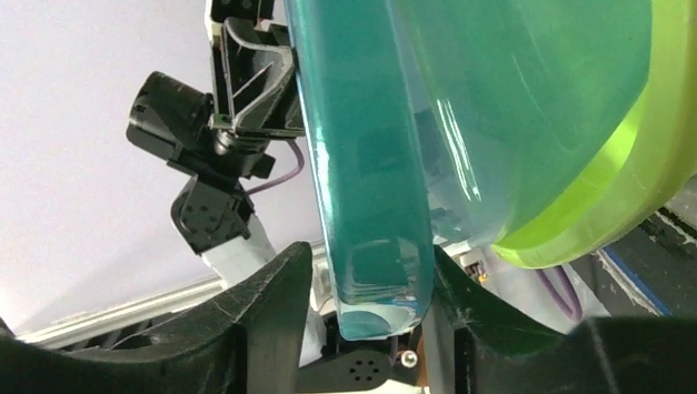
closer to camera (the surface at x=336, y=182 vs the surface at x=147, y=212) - the surface at x=336, y=182
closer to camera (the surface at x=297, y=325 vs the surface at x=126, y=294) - the surface at x=297, y=325
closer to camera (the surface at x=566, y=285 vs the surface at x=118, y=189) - the surface at x=566, y=285
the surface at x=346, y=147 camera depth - 10.6 cm
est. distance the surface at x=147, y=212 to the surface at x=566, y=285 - 67.6 cm
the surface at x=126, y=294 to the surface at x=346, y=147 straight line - 91.4 cm
